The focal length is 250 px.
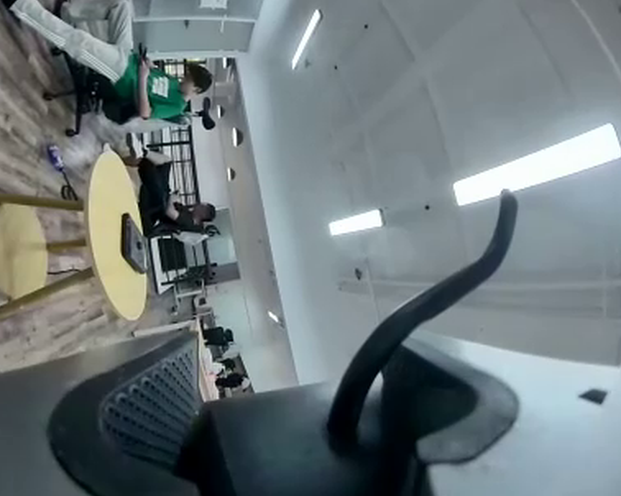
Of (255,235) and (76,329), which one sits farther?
(255,235)

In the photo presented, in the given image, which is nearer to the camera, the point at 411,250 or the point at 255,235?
the point at 411,250

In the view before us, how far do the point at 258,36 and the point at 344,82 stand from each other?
249.0cm

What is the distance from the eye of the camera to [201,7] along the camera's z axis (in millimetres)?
3171

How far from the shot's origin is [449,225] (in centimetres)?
299.2

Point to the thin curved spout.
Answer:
(426,311)

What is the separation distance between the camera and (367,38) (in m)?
3.291

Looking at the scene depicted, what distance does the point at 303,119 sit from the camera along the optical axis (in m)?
5.262

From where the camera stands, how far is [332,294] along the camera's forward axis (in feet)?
17.593

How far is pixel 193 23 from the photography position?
3548mm

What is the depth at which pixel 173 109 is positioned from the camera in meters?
1.673

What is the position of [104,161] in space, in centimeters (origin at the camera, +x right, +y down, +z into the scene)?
(-67.6, -26.2, 62.8)

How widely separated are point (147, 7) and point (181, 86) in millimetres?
3767

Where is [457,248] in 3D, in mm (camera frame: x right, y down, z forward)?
(1846, 51, 2930)

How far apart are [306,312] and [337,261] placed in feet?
4.147

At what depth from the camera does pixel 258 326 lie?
22.086 feet

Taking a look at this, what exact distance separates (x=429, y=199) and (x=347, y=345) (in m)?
3.664

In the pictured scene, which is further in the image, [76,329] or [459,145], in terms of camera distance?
[459,145]
